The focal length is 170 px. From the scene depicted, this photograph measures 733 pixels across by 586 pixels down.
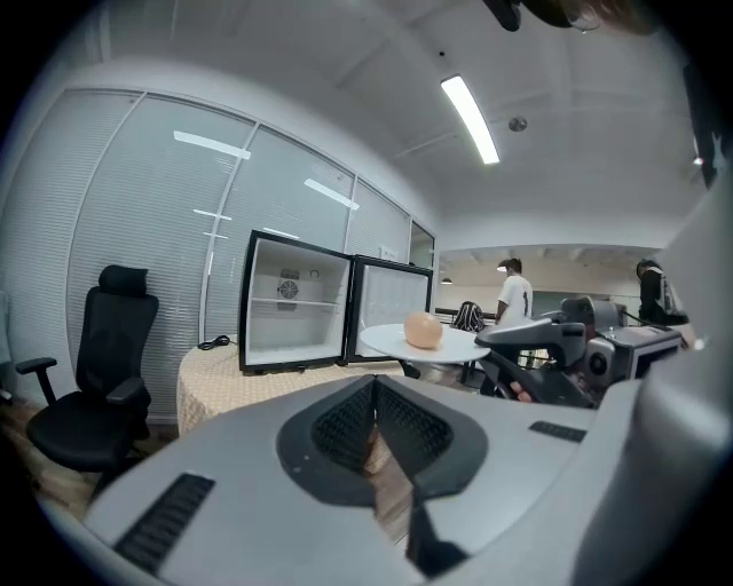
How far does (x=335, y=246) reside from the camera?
62.38 inches

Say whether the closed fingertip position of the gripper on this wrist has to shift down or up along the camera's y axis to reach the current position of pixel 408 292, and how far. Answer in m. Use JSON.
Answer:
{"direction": "up", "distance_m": 0.055}

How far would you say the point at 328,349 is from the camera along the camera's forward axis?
2.494ft

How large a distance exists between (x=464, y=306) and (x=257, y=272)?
2.312 meters

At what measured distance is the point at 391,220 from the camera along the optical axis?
2161 mm

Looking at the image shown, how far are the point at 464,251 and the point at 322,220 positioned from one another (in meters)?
2.690

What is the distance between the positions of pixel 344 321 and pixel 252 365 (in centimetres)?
38.9

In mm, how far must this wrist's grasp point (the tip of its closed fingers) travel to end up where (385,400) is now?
20

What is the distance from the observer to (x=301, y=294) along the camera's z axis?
81.1cm

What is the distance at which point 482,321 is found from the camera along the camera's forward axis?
2028mm

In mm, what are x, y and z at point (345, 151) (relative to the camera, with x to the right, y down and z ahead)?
(-257, -1557, 1584)

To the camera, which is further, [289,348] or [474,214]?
[474,214]

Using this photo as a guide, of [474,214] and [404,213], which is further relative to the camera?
[474,214]

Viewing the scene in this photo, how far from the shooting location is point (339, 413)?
7.0cm

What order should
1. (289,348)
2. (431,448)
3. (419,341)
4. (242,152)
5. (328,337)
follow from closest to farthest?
1. (431,448)
2. (419,341)
3. (289,348)
4. (328,337)
5. (242,152)

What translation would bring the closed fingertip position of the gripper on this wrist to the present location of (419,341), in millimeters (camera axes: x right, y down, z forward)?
(50, 2, 77)

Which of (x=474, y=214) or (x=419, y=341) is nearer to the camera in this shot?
(x=419, y=341)

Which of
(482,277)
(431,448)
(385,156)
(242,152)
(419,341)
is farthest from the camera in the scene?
(482,277)

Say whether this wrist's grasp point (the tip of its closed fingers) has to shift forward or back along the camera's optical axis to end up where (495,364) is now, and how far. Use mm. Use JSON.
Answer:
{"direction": "forward", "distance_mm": 31}

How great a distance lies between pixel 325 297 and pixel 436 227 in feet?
9.759

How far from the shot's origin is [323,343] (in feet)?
2.678

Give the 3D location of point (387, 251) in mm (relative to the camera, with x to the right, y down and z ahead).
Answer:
(239, -527, 2136)

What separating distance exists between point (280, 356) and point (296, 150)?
1681mm

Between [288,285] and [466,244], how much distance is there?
3.169 m

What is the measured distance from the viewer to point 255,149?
99.1cm

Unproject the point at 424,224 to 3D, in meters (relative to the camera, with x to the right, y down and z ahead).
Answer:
(0.940, -1.154, 2.742)

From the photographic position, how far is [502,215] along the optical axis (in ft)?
8.095
